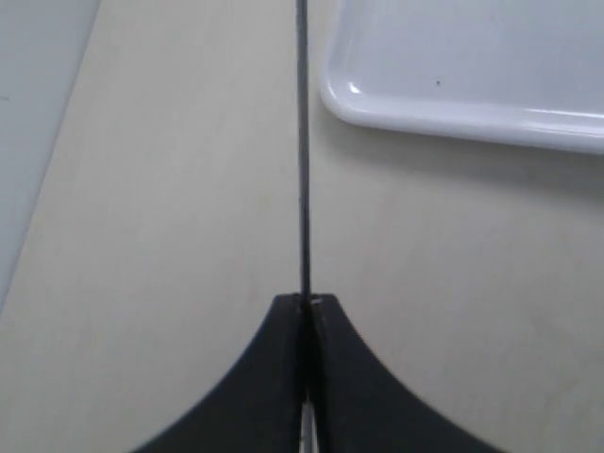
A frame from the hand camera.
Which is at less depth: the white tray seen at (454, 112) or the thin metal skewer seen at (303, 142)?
the white tray
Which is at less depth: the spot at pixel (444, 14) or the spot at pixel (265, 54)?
the spot at pixel (444, 14)
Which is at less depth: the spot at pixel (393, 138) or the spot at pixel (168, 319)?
the spot at pixel (393, 138)
